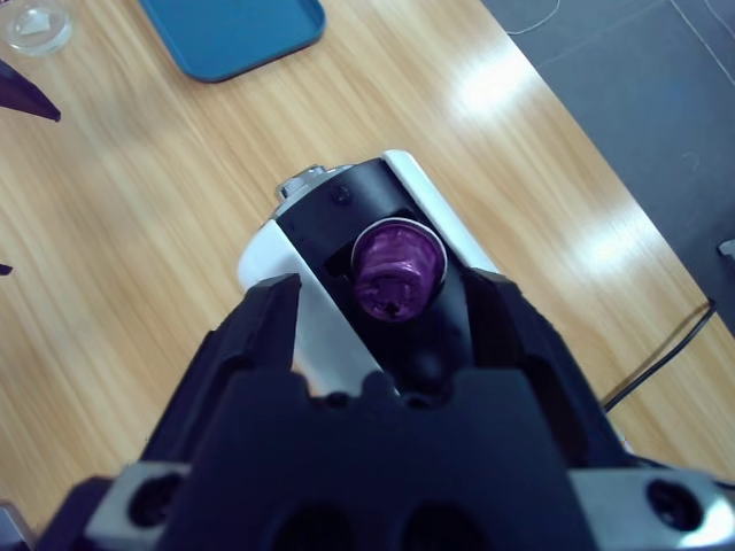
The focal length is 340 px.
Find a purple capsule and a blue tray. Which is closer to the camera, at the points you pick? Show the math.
Purple capsule: at (399, 257), depth ~ 10.9 cm
Blue tray: at (215, 39), depth ~ 35.3 cm
Comparison: 10.9 < 35.3
Answer: purple capsule
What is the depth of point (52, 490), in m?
0.28
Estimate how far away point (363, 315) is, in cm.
12.6
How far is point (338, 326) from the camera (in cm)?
12.6
